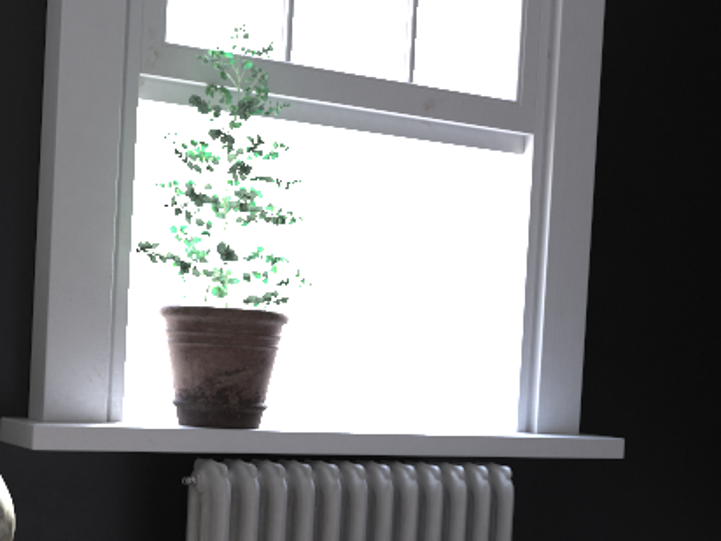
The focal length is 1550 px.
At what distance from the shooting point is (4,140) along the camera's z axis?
4.44m

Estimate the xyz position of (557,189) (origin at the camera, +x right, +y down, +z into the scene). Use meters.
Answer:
(0.66, -0.27, 5.17)

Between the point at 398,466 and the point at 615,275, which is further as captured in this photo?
the point at 615,275

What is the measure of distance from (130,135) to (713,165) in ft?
7.47

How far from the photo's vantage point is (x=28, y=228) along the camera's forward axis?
176 inches

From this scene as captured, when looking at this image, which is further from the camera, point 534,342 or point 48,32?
point 534,342

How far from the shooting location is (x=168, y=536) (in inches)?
183

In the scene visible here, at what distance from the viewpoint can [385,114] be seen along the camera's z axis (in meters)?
4.96

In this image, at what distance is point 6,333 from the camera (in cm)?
443

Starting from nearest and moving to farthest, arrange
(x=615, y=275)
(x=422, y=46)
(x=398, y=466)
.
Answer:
(x=398, y=466)
(x=422, y=46)
(x=615, y=275)

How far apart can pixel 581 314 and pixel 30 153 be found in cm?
188

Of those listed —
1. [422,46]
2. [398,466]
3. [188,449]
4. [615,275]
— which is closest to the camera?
[188,449]

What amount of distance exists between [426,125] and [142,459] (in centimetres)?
140

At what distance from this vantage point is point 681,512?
5601mm

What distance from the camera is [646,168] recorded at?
5.54 metres

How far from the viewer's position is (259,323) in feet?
14.5

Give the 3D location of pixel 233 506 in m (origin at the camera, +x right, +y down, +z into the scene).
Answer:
(-0.36, 0.68, 4.44)

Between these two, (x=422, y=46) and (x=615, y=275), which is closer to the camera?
(x=422, y=46)

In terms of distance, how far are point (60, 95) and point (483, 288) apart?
5.85ft

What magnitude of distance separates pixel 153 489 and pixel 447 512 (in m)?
0.90

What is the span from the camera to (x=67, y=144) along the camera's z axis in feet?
14.4

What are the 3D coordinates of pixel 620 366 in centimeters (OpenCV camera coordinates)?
(92, 34, 547)

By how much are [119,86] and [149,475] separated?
1.12 m
